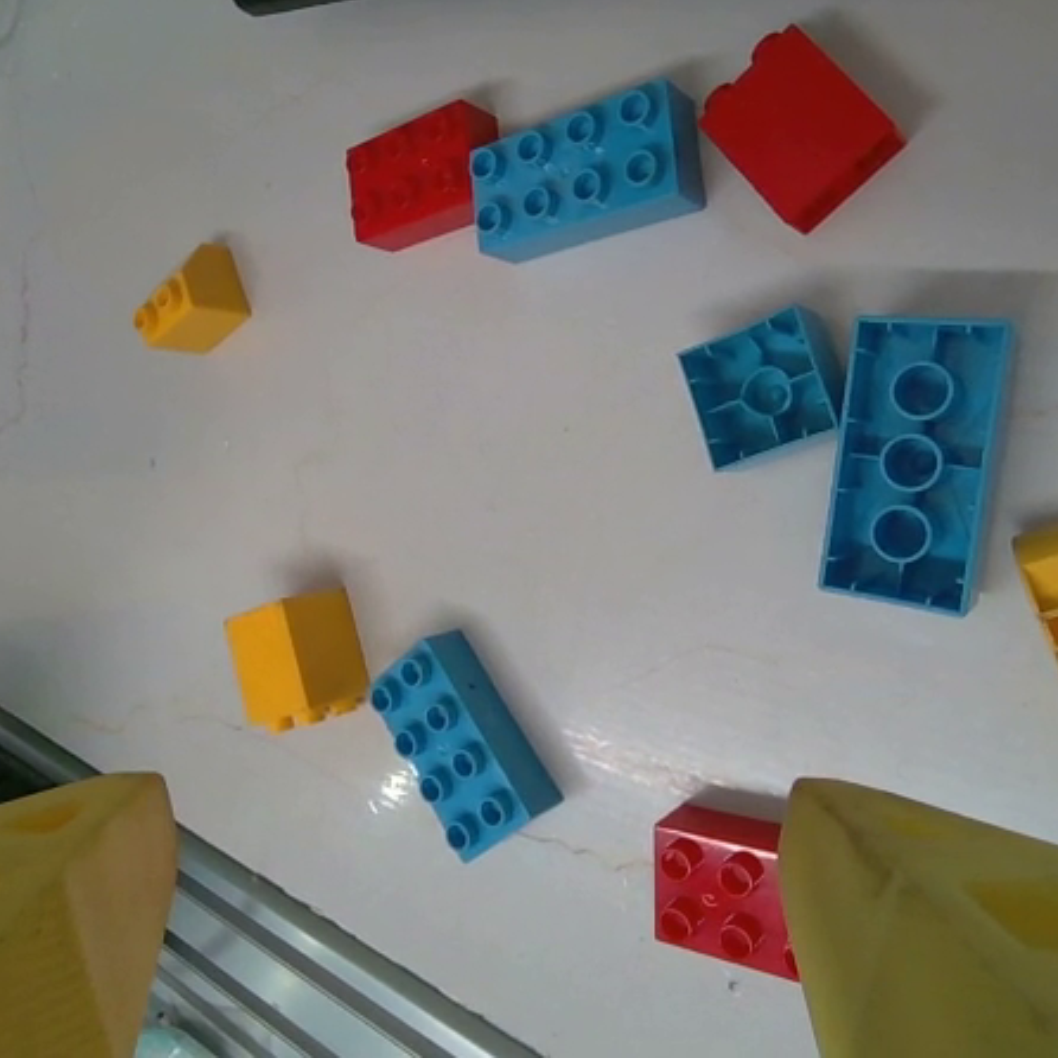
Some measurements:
Input: is the yellow brick near (198, 309) less than 3 inches across
Write 1 for yes and 0 for no.
Output: 1
Input: What is the camera-frame offset (left/right, up/down, forward/back) of the long blue brick near (482, 779) relative to the yellow brick near (198, 309)? Give it in inches. Roughly is fine.
Output: Right by 4 inches, down by 6 inches and back by 2 inches
Input: Getting the long blue brick near (482, 779) to the red lego near (805, 134) means moving it which way on screen, right or left?
Output: Right
Input: The red lego near (805, 134) stays put while the yellow brick near (198, 309) is moved to it. Is that move closer to the camera or farther from the camera?
Output: Closer
Input: Picture-wise, is the yellow brick near (198, 309) up or down from the red lego near (805, 134)?
Output: Down
Input: Would the robot find the red lego near (805, 134) too wide for its fingers, which open to 4 inches? Write 1 for yes and 0 for no.
Output: 0
Input: Is the long blue brick near (482, 779) small enough across to fit between gripper fingers set to 0.83 inches? Write 1 for yes and 0 for no.
Output: 0
